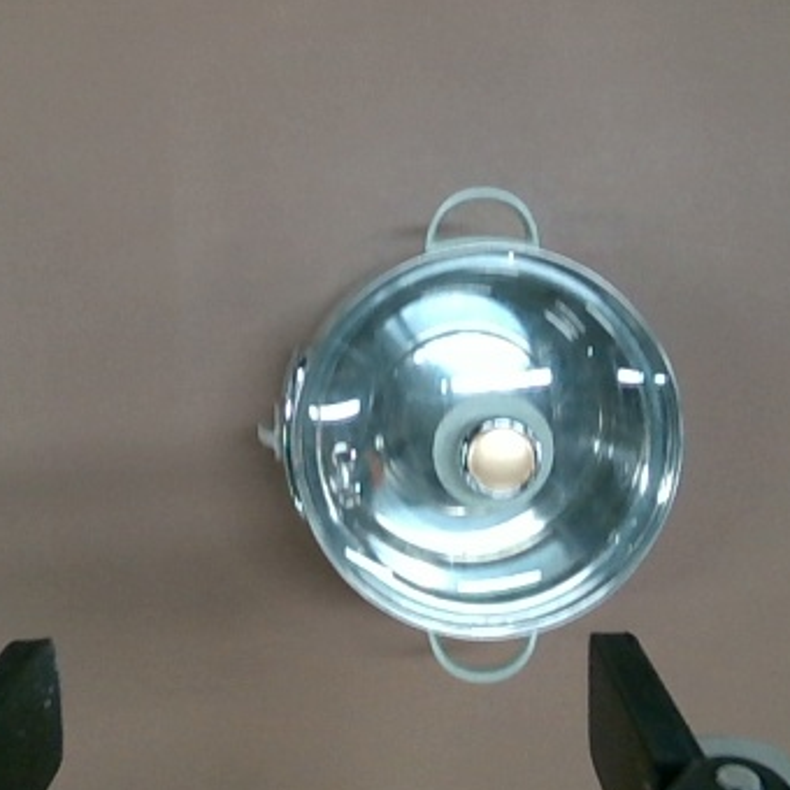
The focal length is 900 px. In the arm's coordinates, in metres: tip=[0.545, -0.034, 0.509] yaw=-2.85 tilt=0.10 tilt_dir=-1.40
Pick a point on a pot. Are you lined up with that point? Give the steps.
Pot: pixel (475, 435)
Where the gripper would land: (354, 400)
Gap right in the picture ≈ 0.068 m
Gap up in the picture ≈ -0.009 m
Picture right, in the arm's axes = (cos(yaw), sin(yaw)) = (cos(-2.85), sin(-2.85)) = (-0.958, -0.287)
Picture up, in the arm's axes = (-sin(yaw), cos(yaw)) = (0.287, -0.958)
Move = gap right * picture right + gap up * picture up = 0.068 * (-0.958, -0.287) + (-0.009) * (0.287, -0.958) = (-0.068, -0.011) m
New position = tip + move = (0.545, -0.034) + (-0.068, -0.011) = (0.477, -0.045) m
Length of the move = sqrt((-0.068)^2 + (-0.011)^2) = 0.069 m
Lined up (within 0.02 m)? 0.069 >= 0.02, so no
